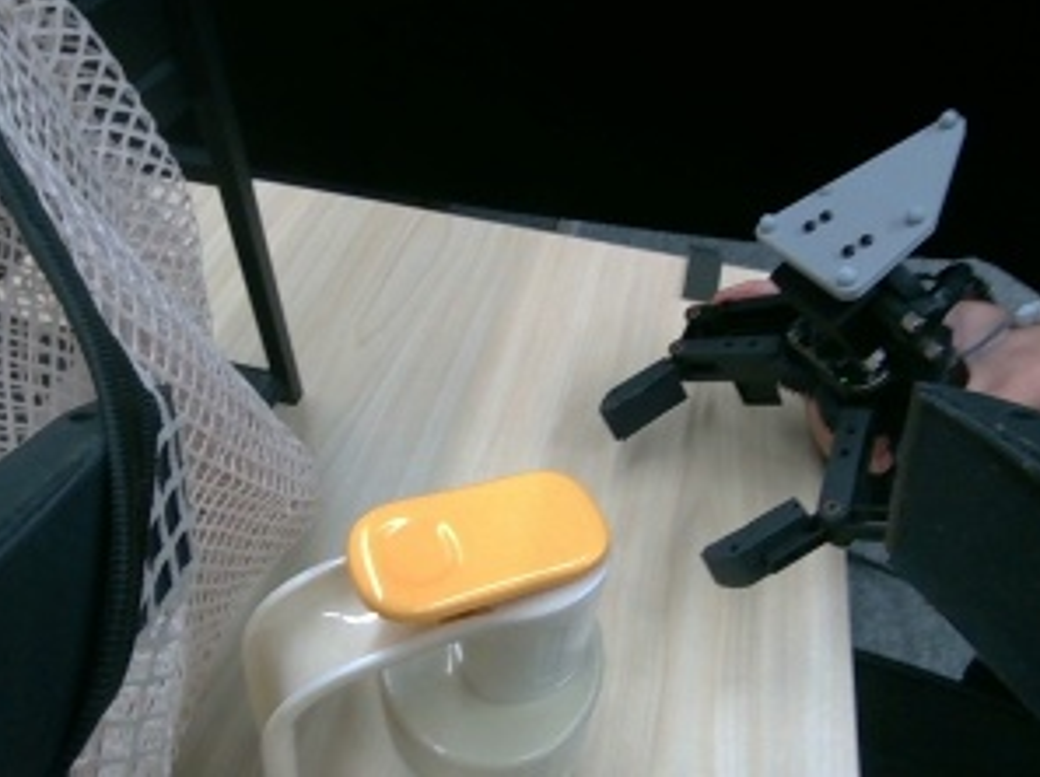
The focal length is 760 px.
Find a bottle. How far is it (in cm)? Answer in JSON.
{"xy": [463, 610], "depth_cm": 15.2}
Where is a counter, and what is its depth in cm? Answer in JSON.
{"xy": [470, 341], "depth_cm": 43.3}
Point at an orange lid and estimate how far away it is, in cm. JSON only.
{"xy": [477, 544], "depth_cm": 15.2}
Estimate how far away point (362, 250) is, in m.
0.485
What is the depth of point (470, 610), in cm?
15.3
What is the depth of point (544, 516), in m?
0.158
